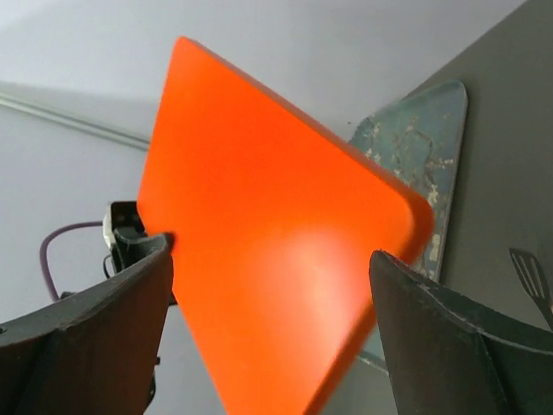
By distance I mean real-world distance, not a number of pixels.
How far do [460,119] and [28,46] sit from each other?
0.781 m

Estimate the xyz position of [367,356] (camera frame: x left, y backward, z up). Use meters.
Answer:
(-0.142, -0.607, -0.233)

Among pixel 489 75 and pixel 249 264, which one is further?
pixel 489 75

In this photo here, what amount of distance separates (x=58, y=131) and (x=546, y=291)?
3.245ft

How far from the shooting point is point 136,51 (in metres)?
0.709

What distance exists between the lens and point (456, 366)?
0.078 metres

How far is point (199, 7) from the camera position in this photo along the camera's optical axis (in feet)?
1.976

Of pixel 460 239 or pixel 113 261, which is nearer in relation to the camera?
pixel 113 261

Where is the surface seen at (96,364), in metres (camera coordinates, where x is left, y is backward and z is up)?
(0.039, -0.085, -0.034)

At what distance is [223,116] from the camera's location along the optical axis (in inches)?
11.77

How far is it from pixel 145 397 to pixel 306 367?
0.115m

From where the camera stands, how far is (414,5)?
1.808 feet

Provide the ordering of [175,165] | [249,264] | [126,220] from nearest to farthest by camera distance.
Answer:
[249,264] → [175,165] → [126,220]

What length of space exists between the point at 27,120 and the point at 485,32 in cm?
95.2

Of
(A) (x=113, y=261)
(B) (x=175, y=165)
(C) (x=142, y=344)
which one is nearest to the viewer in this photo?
(C) (x=142, y=344)

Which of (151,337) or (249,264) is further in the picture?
(249,264)

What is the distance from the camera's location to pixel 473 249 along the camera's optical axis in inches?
19.12

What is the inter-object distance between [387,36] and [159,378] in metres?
0.827

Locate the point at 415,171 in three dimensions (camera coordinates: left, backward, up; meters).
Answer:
(-0.225, -0.628, 0.058)

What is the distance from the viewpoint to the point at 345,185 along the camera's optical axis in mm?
201

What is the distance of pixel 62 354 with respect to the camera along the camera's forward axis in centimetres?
7.1

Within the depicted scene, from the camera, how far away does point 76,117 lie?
0.930 metres

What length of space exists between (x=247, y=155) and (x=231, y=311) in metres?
0.110
